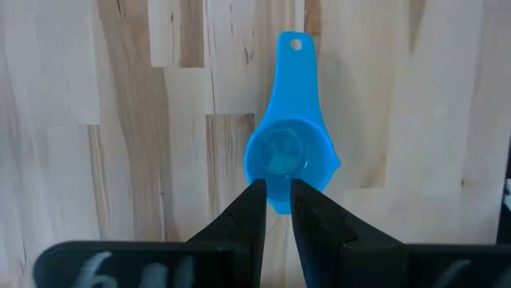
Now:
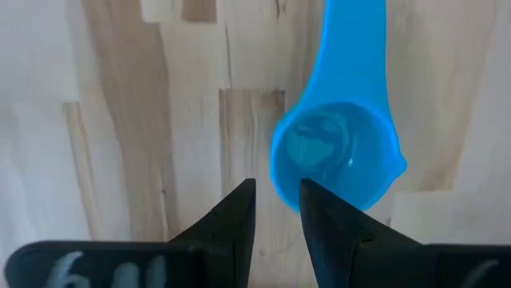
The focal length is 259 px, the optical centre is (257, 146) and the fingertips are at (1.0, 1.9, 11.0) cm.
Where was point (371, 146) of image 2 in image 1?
[316, 150]
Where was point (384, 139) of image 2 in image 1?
[323, 144]
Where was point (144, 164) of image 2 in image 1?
[148, 172]
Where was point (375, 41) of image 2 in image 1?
[310, 78]
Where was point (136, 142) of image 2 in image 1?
[142, 154]
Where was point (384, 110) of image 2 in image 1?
[320, 123]
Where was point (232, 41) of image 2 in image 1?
[215, 80]
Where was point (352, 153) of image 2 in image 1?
[306, 157]
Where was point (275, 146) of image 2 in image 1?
[247, 153]
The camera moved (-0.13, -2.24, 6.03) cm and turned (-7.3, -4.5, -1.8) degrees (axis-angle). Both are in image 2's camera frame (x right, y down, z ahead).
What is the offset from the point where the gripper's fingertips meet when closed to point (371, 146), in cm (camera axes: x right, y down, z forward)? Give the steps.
In image 1: (316, 150)
Lens distortion: small
With the camera's turn undone = (316, 150) rotated by (7.3, 4.5, 1.8) degrees = (339, 119)
Disparity in x = 339 - 371 = -32 px
Pixels from centre = 339 - 257 = 82 px
Depth = (focal length × move right - pixels from centre × move ahead) / disparity = (259 × (-0.13) - 82 × 6.03) / (-32) = (-33.67 - 494.46) / (-32) = -528.13 / (-32) = 16.5 cm
Right of the camera = (x - centre x) × depth / focal length = (371 - 257) × 16.5 / 259 = 7.3 cm
Down from the camera = (y - centre y) × depth / focal length = (146 - 146) × 16.5 / 259 = 0.0 cm
From the fingertips = (right, down, depth) - fingertips = (7.3, 0.0, 16.5) - (1.0, 1.9, 11.0) = (6.3, -1.9, 5.5) cm
Between the fingers? no
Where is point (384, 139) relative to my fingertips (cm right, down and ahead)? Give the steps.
In image 1: (323, 144)
Lens distortion: small
With the camera's turn undone = (323, 144) rotated by (7.3, 4.5, 1.8) degrees = (346, 113)
Disparity in x = 346 - 384 = -38 px
Pixels from centre = 346 - 257 = 89 px
Depth = (focal length × move right - pixels from centre × move ahead) / disparity = (259 × (-0.13) - 89 × 6.03) / (-38) = (-33.67 - 536.67) / (-38) = -570.34 / (-38) = 15.0 cm
Right of the camera = (x - centre x) × depth / focal length = (384 - 257) × 15.0 / 259 = 7.4 cm
Down from the camera = (y - centre y) × depth / focal length = (139 - 146) × 15.0 / 259 = -0.4 cm
From the fingertips = (right, down, depth) - fingertips = (7.4, -0.4, 15.0) - (1.0, 1.9, 11.0) = (6.4, -2.3, 4.0) cm
Between the fingers? no
